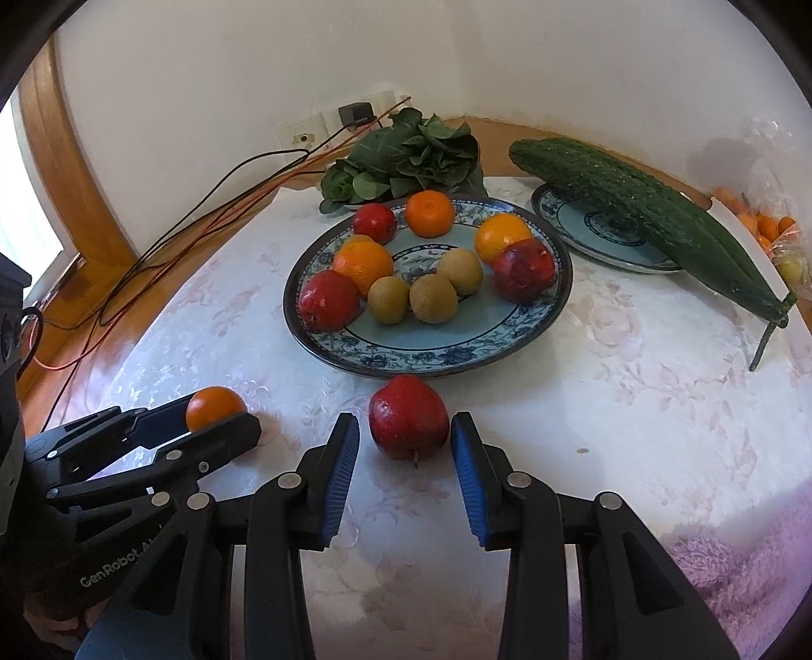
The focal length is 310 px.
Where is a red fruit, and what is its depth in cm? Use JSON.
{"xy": [409, 417], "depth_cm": 10.5}
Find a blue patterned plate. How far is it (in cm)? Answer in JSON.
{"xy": [432, 351], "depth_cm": 15.1}
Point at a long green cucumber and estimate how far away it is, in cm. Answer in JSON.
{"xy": [655, 213], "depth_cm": 13.8}
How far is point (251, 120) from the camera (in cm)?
39.0
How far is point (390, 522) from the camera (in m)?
0.107
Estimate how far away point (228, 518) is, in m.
0.062
